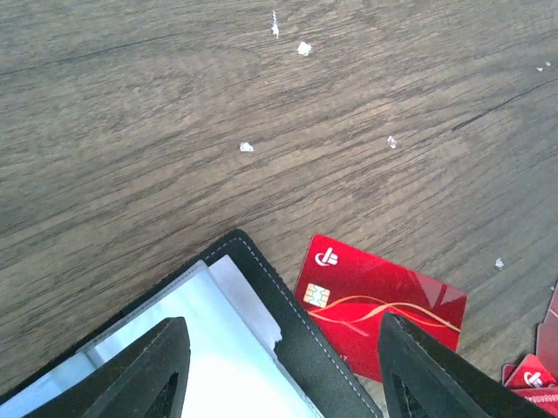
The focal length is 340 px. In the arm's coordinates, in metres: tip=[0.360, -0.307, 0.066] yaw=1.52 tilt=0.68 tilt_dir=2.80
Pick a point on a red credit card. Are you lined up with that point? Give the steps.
Red credit card: at (347, 286)
Where the gripper would land, going straight down: (259, 320)
Offset right in the image: about 0.041 m
Offset up in the image: about 0.013 m
Image right, in the arm's axes = (cos(yaw), sin(yaw)) = (cos(1.52), sin(1.52)) = (0.051, 0.999)
Image up, in the arm's axes = (-sin(yaw), cos(yaw)) = (-0.999, 0.051)
Move = offset right * image right + offset up * image up = 0.041 * (0.051, 0.999) + 0.013 * (-0.999, 0.051) = (-0.011, 0.042) m
New position = tip + move = (0.360, -0.307) + (-0.011, 0.042) = (0.349, -0.265) m
Distance to move = sqrt((-0.011)^2 + 0.042^2) = 0.043 m
Lined up (within 0.02 m)? 0.043 >= 0.02, so no
